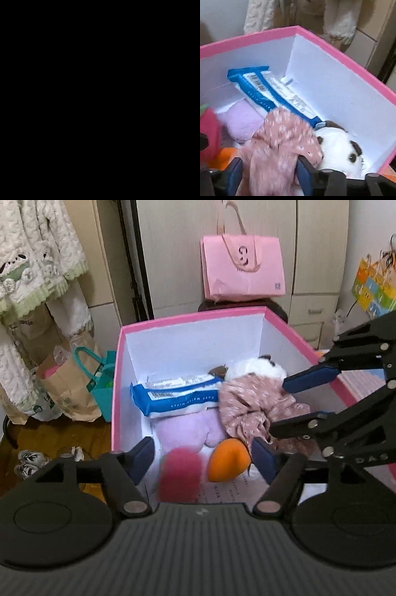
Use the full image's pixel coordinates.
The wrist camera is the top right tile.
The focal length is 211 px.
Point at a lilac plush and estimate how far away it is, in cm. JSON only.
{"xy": [241, 123], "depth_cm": 24.2}
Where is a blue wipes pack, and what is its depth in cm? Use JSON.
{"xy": [272, 91], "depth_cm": 24.7}
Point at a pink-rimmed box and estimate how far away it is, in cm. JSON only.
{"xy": [243, 38], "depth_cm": 23.4}
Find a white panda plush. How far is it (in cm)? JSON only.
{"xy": [340, 148], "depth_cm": 19.0}
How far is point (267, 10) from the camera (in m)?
0.755
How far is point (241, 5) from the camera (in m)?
1.249
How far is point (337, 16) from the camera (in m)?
0.916
